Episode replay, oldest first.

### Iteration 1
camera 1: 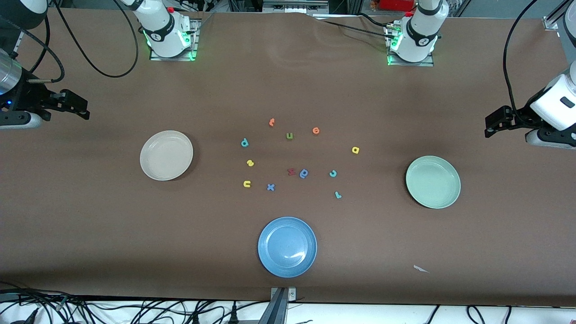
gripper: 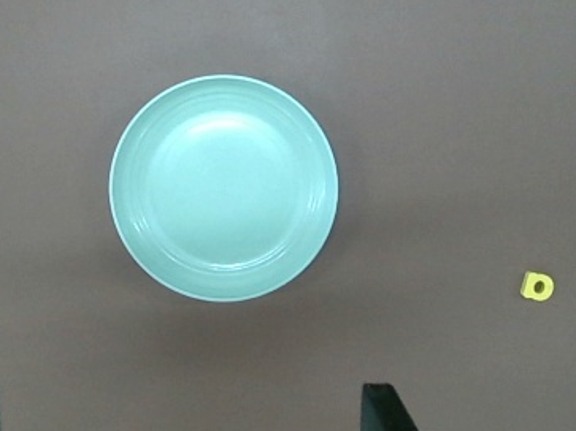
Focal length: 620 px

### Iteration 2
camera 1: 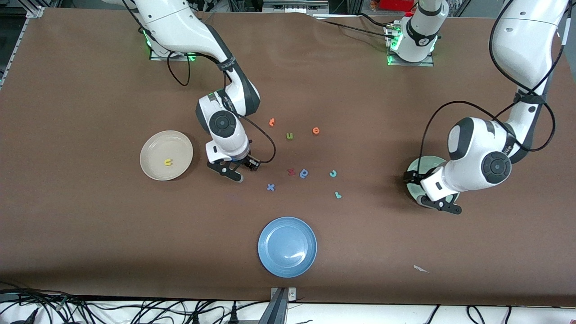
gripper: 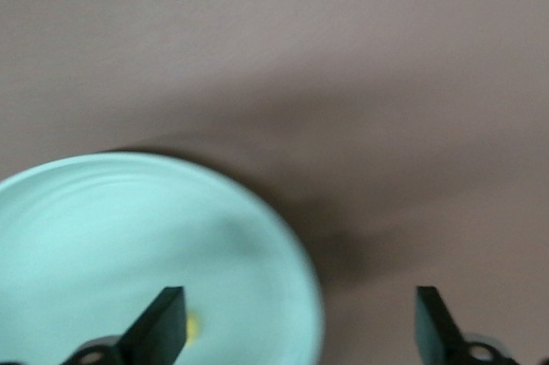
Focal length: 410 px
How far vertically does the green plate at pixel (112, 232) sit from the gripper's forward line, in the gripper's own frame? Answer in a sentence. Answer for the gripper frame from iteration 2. Move 1.0 centimetres up.
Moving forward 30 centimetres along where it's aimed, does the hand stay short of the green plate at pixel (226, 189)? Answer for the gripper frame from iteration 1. yes
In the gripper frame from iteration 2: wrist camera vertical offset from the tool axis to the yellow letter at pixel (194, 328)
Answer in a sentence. The yellow letter at pixel (194, 328) is 4.9 centimetres down.
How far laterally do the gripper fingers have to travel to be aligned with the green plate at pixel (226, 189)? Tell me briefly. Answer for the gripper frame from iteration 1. 1.4 centimetres to the right or so.
